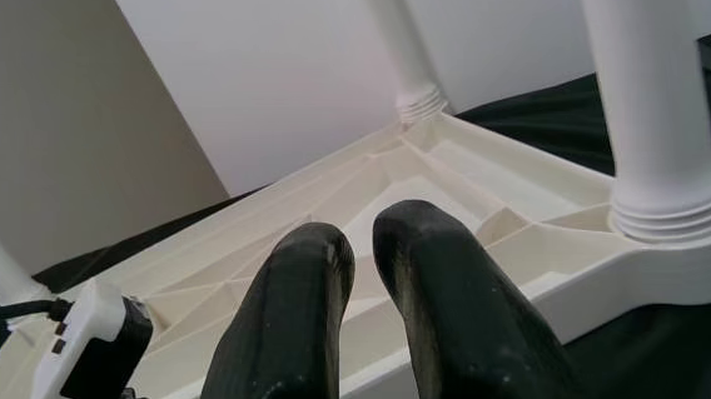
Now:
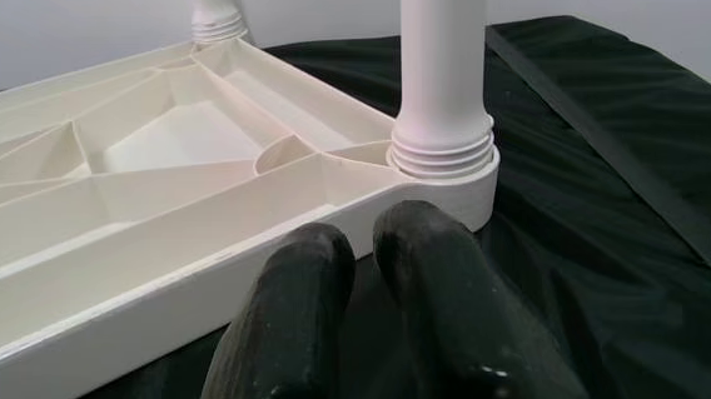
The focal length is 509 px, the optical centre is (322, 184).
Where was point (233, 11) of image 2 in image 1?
[432, 88]
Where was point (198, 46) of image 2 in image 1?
[405, 126]
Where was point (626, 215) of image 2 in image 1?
out of view
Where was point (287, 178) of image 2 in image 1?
[514, 249]
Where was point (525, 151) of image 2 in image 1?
out of view
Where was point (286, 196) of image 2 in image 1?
[516, 266]
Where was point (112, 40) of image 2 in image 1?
[331, 133]
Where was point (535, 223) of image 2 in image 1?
out of view
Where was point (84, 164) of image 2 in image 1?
hidden
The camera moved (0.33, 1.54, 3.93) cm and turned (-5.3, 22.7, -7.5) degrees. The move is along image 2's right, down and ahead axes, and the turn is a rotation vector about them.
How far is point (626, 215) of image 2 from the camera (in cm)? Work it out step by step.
In image 1: out of view, so can't triangulate
Depth ≈ 23.7 cm
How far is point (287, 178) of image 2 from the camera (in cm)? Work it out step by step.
In image 1: (514, 249)
Lens distortion: small
With the camera's turn undone = (514, 249) rotated by (5.3, -22.7, 7.5) degrees = (297, 209)
Disparity in y = 209 − 178 = 31 px
Pixels from centre = 209 − 184 = 25 px
Depth = (focal length × move down − pixels from centre × move ahead) ÷ disparity = (509 × 1.54 − 25 × 3.93) ÷ 31 = (783.86 − 98.25) ÷ 31 = 685.61 ÷ 31 = 22.1 cm
